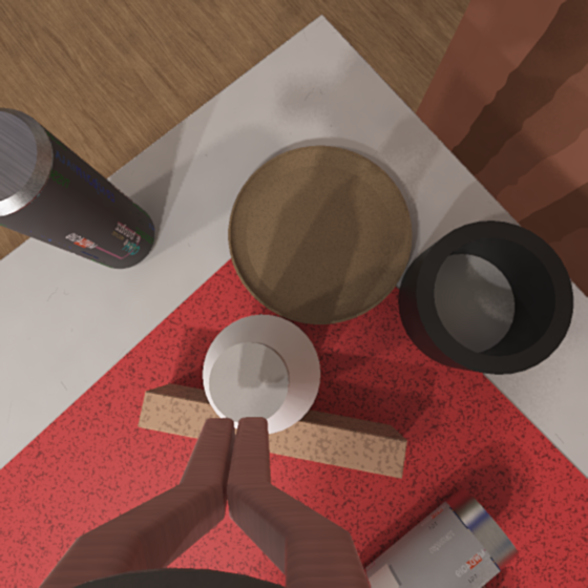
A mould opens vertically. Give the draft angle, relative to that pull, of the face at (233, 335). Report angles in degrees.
~28 degrees
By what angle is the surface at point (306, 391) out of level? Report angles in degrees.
~62 degrees
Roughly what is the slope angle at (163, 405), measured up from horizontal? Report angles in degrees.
~0 degrees
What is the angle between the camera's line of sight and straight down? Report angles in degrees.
~7 degrees
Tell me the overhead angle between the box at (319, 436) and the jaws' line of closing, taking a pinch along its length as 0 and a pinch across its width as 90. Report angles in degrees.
~11 degrees
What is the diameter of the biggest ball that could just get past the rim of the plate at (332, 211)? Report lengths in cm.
~13.5 centimeters
